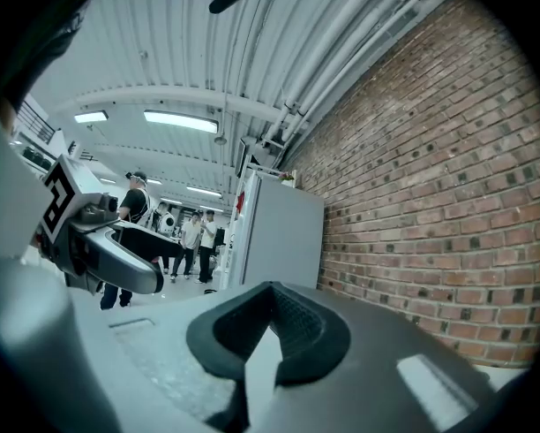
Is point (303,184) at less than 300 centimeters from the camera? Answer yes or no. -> Yes.
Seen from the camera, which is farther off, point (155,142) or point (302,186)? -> point (155,142)
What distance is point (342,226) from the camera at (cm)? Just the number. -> 82
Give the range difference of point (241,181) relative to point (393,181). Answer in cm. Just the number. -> 80
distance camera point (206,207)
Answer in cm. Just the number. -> 471
